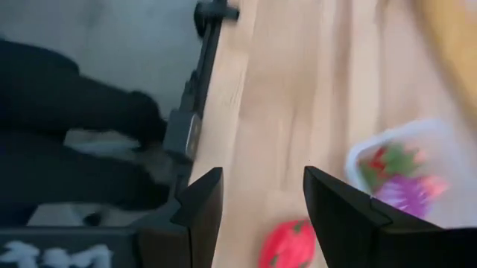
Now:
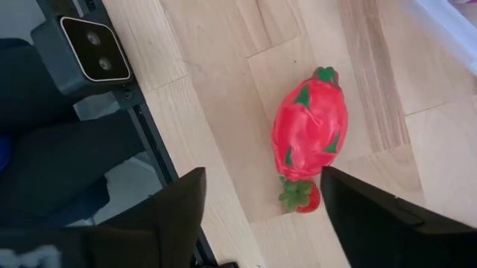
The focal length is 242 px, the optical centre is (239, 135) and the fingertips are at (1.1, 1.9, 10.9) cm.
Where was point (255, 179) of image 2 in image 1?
out of view
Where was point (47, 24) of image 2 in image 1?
[182, 112]
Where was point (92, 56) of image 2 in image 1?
[192, 139]
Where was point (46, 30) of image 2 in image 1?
[179, 114]
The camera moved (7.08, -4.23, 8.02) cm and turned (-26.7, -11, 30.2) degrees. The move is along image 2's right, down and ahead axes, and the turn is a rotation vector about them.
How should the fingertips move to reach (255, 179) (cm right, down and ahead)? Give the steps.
Same point in image 1: out of view, so can't triangulate
Estimated depth ≈ 20.1 cm
Right of the camera = (x - centre x) × depth / focal length = (255 - 239) × 20.1 / 242 = 1.3 cm
Down from the camera = (y - centre y) × depth / focal length = (179 - 135) × 20.1 / 242 = 3.7 cm
Offset = (right, down, depth) - fingertips = (1.3, 3.7, 20.1) - (1.1, 1.9, 10.9) = (0.2, 1.8, 9.2) cm
Between the fingers? no
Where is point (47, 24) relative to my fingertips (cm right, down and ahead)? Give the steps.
Same point in image 1: (182, 112)
Lens distortion: small
Corrected for the turn = (182, 112) rotated by (26.7, 11, -30.2) degrees = (188, 17)
Disparity in x = 188 - 47 = 141 px
Pixels from centre = 188 - 239 = -51 px
Depth = (focal length × move right - pixels from centre × move ahead) / disparity = (242 × 7.08 - (-51) × 8.02) / 141 = (1713.36 - (-409.02)) / 141 = 2122.38 / 141 = 15.1 cm
Right of the camera ≈ -12.2 cm
Down from the camera ≈ -7.0 cm
Offset = (right, down, depth) - fingertips = (-12.2, -7.0, 15.1) - (1.1, 1.9, 10.9) = (-13.3, -8.9, 4.2) cm
Between the fingers? no
